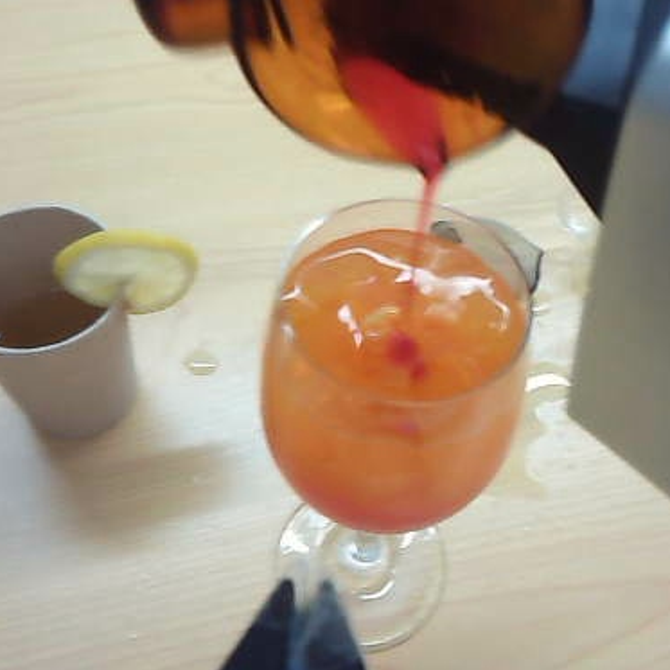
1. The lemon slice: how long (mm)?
About 53 millimetres.
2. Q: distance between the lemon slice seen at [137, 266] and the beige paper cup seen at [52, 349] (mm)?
About 44 millimetres.
